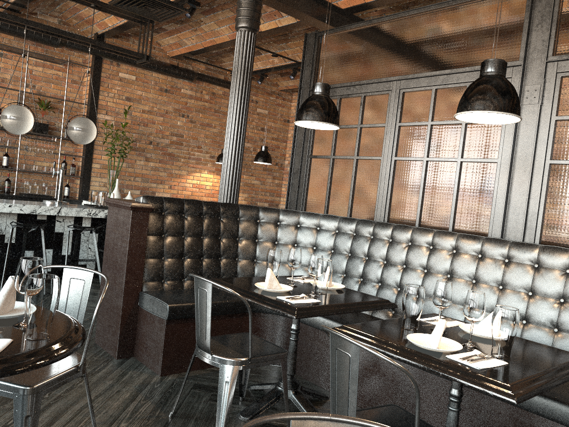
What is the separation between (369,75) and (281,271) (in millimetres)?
2022

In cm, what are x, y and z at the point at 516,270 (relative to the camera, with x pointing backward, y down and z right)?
(-306, 35, 144)

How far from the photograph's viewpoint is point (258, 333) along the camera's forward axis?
386 cm

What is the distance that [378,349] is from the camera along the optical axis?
209 centimetres

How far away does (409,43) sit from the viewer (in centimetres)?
434

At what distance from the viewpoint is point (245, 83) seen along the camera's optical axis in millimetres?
4772

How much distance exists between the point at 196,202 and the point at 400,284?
1757 mm

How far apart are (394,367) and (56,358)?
210 cm

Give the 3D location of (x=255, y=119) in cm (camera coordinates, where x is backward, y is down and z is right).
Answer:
(-989, -188, -59)

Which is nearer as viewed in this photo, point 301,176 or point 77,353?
point 77,353

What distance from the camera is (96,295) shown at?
5.43 meters

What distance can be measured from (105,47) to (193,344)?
14.1 ft

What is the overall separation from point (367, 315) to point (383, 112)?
1894mm

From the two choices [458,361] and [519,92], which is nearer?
[458,361]

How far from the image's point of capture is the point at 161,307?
11.1 ft

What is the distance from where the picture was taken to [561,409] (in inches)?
91.4

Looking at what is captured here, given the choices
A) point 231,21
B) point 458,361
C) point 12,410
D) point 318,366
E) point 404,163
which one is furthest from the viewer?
point 231,21

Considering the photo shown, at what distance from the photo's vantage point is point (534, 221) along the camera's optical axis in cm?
344

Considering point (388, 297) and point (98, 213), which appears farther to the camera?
point (98, 213)

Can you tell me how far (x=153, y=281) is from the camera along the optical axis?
12.3 ft

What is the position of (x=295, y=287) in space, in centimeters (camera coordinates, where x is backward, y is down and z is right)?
(-311, 47, 7)

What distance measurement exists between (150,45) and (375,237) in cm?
432

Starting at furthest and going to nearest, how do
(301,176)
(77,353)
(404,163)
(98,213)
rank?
(98,213)
(301,176)
(404,163)
(77,353)
